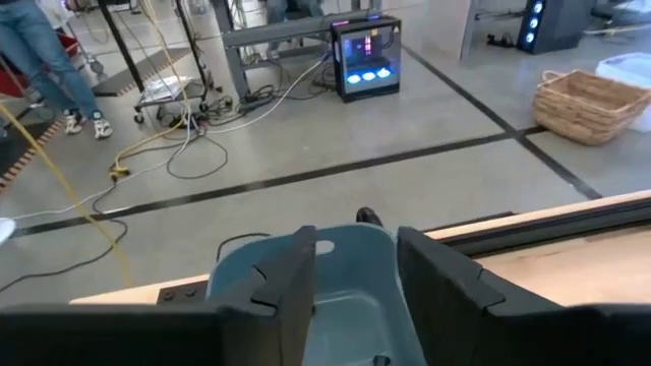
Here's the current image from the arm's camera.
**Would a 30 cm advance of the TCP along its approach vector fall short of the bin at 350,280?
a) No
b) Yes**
a

